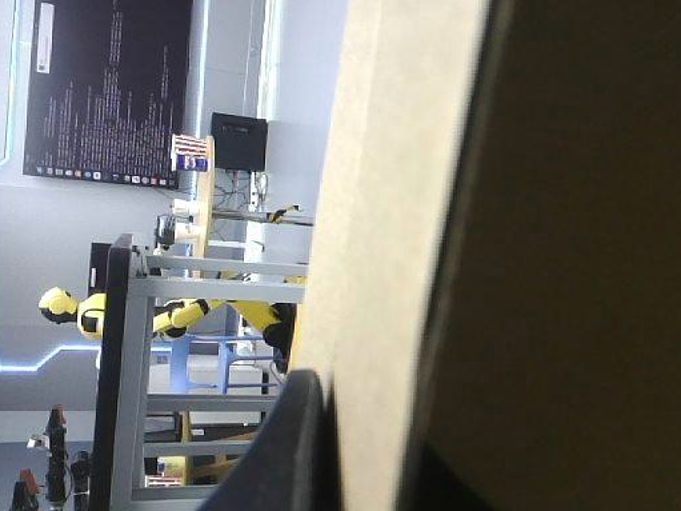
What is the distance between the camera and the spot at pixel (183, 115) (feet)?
19.1 feet
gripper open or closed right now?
Can't tell, the jaws aren't clearly visible in this view.
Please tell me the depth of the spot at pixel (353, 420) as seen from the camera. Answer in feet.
0.3 feet
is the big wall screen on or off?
on, showing text
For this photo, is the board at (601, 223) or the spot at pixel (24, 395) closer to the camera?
The board at (601, 223)
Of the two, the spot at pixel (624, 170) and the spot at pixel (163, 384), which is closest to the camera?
The spot at pixel (624, 170)
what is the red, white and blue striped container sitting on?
It's on a light wood tabletop.
